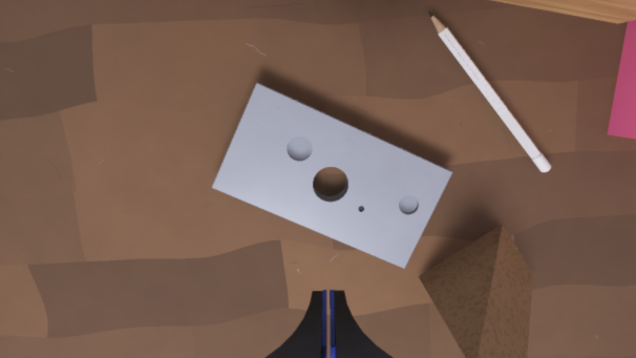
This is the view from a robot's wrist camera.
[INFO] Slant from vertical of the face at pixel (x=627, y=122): 0 degrees
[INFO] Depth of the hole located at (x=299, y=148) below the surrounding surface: 0.4 centimeters
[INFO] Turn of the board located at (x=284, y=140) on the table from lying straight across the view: 24 degrees
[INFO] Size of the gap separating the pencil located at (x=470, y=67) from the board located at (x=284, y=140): 5.1 centimeters
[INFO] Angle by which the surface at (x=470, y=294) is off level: 90 degrees
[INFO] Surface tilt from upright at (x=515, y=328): 35 degrees
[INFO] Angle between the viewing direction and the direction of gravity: 13 degrees
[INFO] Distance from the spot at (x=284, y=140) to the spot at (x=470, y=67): 13.5 centimeters
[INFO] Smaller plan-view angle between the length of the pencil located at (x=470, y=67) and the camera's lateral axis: 50 degrees
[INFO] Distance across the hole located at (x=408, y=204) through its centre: 1.4 centimeters
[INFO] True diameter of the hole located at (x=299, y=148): 1.7 centimeters
